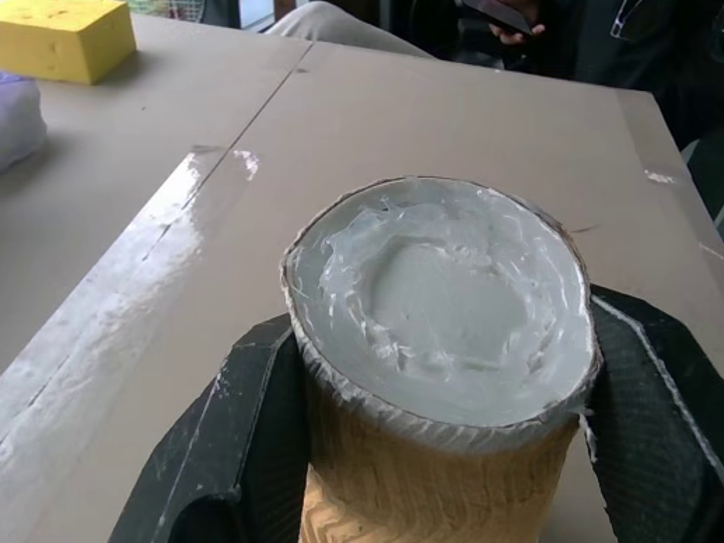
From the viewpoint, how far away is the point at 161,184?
388 mm

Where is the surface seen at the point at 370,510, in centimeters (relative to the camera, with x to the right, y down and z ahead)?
(0.1, 3.9, 8.8)

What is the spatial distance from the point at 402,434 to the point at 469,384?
1.2 centimetres

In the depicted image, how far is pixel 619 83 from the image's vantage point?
26.69 inches

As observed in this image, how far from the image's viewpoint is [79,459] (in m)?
0.228

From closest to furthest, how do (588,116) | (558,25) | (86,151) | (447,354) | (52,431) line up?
1. (447,354)
2. (52,431)
3. (86,151)
4. (588,116)
5. (558,25)

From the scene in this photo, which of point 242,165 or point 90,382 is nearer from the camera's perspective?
point 90,382

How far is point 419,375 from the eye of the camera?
78 mm

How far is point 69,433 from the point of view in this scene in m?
0.237

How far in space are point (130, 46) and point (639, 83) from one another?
0.570m

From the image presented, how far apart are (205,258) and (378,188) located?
25.3 cm

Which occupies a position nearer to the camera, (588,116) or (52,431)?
(52,431)

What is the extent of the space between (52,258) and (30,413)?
111 millimetres

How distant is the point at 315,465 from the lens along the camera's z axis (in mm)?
93

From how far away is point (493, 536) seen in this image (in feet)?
0.305

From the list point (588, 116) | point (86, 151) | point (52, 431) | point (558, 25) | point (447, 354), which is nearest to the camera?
point (447, 354)

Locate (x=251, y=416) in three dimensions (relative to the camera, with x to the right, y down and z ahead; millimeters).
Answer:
(-13, 18, 68)

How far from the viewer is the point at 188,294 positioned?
0.308 meters

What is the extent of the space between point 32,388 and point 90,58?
0.337 meters

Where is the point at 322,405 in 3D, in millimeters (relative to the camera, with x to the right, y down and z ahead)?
(-6, 20, 83)

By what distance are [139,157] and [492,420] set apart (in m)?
0.397

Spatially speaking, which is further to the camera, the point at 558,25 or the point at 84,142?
the point at 558,25

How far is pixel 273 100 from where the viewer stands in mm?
497
